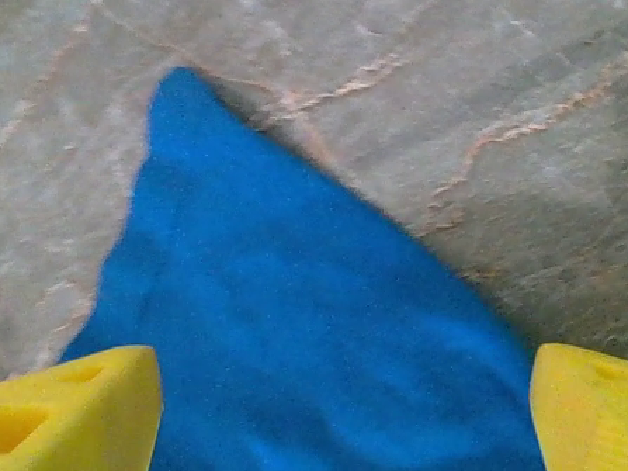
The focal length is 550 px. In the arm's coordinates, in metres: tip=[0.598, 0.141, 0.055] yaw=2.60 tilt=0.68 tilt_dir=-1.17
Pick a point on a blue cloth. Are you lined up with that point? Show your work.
Blue cloth: at (339, 373)
Where the gripper would land, going straight down: (411, 325)
Error right in the image: about -0.017 m
Error up in the image: about -0.015 m
Image right, in the arm's axes = (cos(yaw), sin(yaw)) = (cos(2.60), sin(2.60)) = (-0.857, 0.516)
Image up, in the arm's axes = (-sin(yaw), cos(yaw)) = (-0.516, -0.857)
Move = error right * image right + error up * image up = -0.017 * (-0.857, 0.516) + (-0.015) * (-0.516, -0.857) = (0.022, 0.004) m
New position = tip + move = (0.598, 0.141) + (0.022, 0.004) = (0.620, 0.145) m
Distance to move = sqrt(0.022^2 + 0.004^2) = 0.022 m
Lined up (within 0.02 m)? 0.022 >= 0.02, so no
